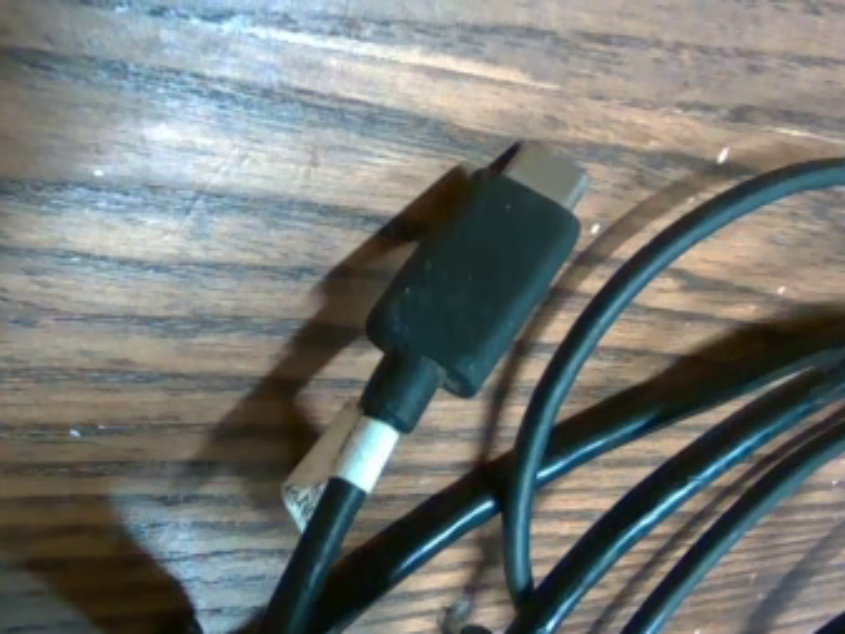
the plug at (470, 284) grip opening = 13 millimetres.
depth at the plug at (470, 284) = 79 millimetres.
